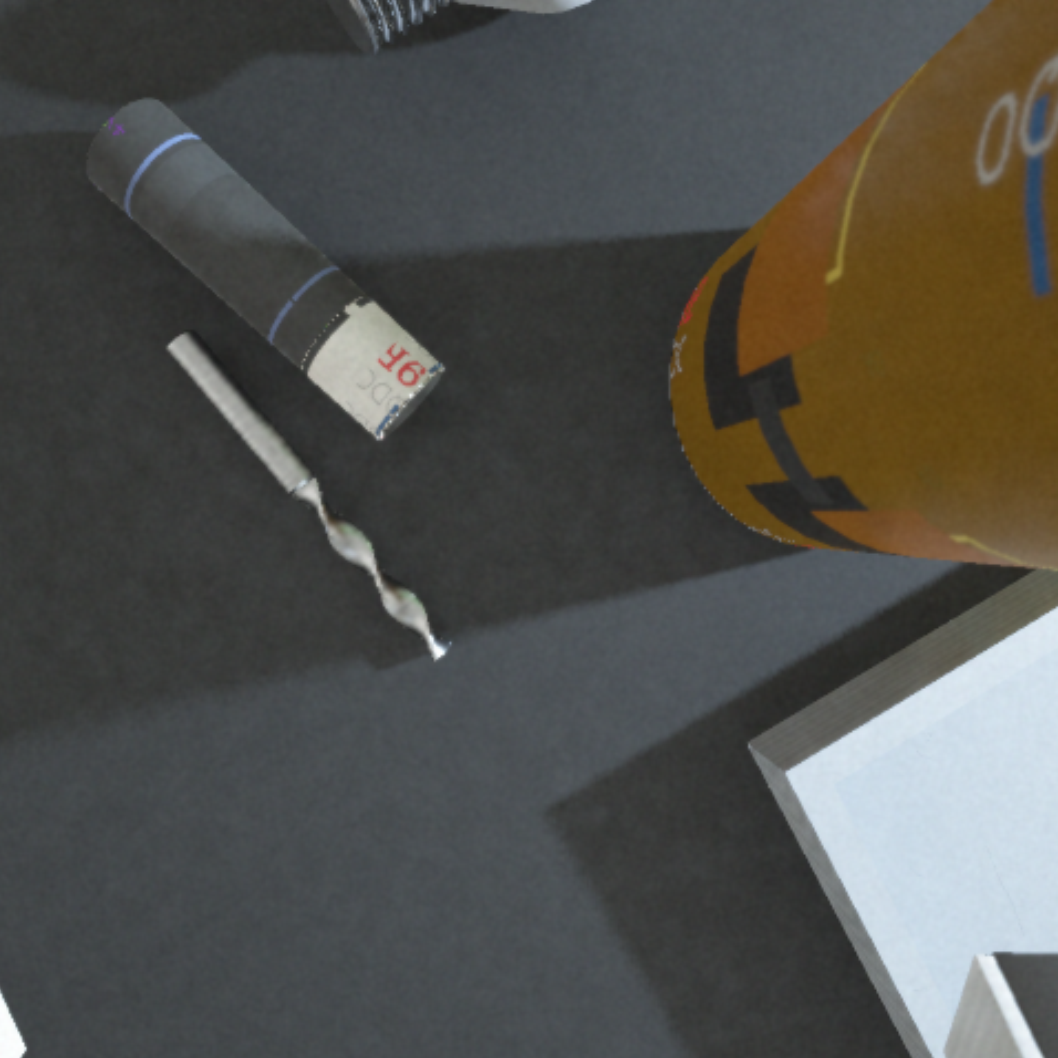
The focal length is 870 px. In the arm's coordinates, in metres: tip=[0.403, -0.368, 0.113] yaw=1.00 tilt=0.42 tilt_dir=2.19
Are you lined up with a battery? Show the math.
Battery: at (260, 264)
Going straight down, the gripper lands at: (472, 814)
Error right in the image ≈ -0.029 m
Error up in the image ≈ 0.081 m
Image right, in the arm's axes = (cos(yaw), sin(yaw)) = (cos(1.00), sin(1.00)) = (0.540, 0.841)
Image up, in the arm's axes = (-sin(yaw), cos(yaw)) = (-0.841, 0.540)
Move = error right * image right + error up * image up = -0.029 * (0.540, 0.841) + 0.081 * (-0.841, 0.540) = (-0.084, 0.019) m
Goal = tip + move = (0.403, -0.368) + (-0.084, 0.019) = (0.319, -0.349) m
Distance to move = sqrt((-0.084)^2 + 0.019^2) = 0.086 m
Lined up (within 0.02 m)? 0.086 >= 0.02, so no
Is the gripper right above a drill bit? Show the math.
Drill bit: at (297, 479)
Going straight down, the gripper lands at: (472, 814)
Error right in the image ≈ -0.026 m
Error up in the image ≈ 0.055 m
Image right, in the arm's axes = (cos(yaw), sin(yaw)) = (cos(1.00), sin(1.00)) = (0.540, 0.841)
Image up, in the arm's axes = (-sin(yaw), cos(yaw)) = (-0.841, 0.540)
Move = error right * image right + error up * image up = -0.026 * (0.540, 0.841) + 0.055 * (-0.841, 0.540) = (-0.060, 0.008) m
Goal = tip + move = (0.403, -0.368) + (-0.060, 0.008) = (0.343, -0.360) m
Distance to move = sqrt((-0.060)^2 + 0.008^2) = 0.061 m
Lined up (within 0.02 m)? 0.061 >= 0.02, so no
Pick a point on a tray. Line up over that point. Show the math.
Tray: at (1039, 820)
Going straight down, the gripper lands at: (472, 814)
Error right in the image ≈ 0.103 m
Error up in the image ≈ -0.004 m
Image right, in the arm's axes = (cos(yaw), sin(yaw)) = (cos(1.00), sin(1.00)) = (0.540, 0.841)
Image up, in the arm's axes = (-sin(yaw), cos(yaw)) = (-0.841, 0.540)
Move = error right * image right + error up * image up = 0.103 * (0.540, 0.841) + (-0.004) * (-0.841, 0.540) = (0.059, 0.084) m
Goal = tip + move = (0.403, -0.368) + (0.059, 0.084) = (0.462, -0.284) m
Distance to move = sqrt(0.059^2 + 0.084^2) = 0.103 m
Lined up before moving (within 0.02 m)? 0.103 >= 0.02, so no
